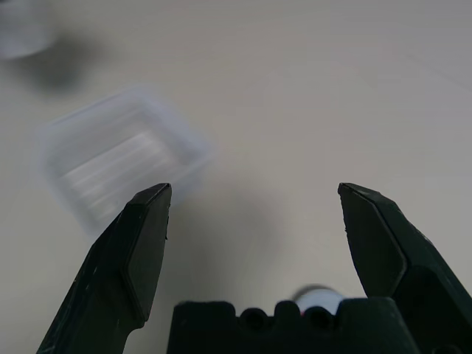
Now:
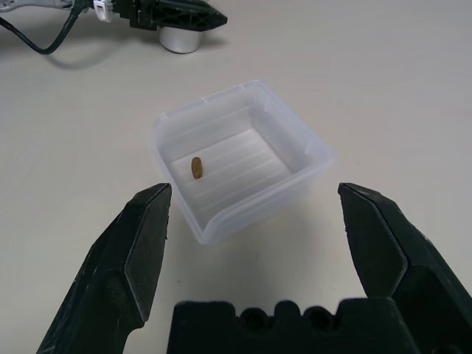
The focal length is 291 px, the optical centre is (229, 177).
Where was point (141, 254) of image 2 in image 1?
on the gripper
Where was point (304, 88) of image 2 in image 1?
[196, 85]
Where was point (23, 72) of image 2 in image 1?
out of view
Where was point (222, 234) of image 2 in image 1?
hidden
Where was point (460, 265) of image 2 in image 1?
[333, 223]
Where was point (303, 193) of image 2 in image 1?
[199, 184]
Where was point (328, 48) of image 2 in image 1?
[217, 46]
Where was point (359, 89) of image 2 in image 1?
[246, 82]
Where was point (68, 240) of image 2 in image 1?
out of view
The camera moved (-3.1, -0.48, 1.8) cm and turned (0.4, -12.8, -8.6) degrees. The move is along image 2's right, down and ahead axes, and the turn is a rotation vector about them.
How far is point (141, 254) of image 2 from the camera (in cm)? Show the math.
In image 1: it moves with the camera, so can't triangulate
Depth ≈ 8.8 cm
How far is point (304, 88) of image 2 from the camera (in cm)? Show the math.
In image 1: (196, 85)
Lens distortion: small
Without the rotation = (196, 85) rotated by (-0.4, 12.8, 8.6) degrees = (275, 88)
Shift in x = 275 − 304 = -29 px
Pixels from centre = 275 − 229 = 46 px
Depth = (focal length × move right − pixels from centre × move ahead) ÷ shift = (291 × (-3.1) − 46 × 1.8) ÷ (-29) = (-902.1 − 82.8) ÷ (-29) = -984.9 ÷ (-29) = 34.0 cm
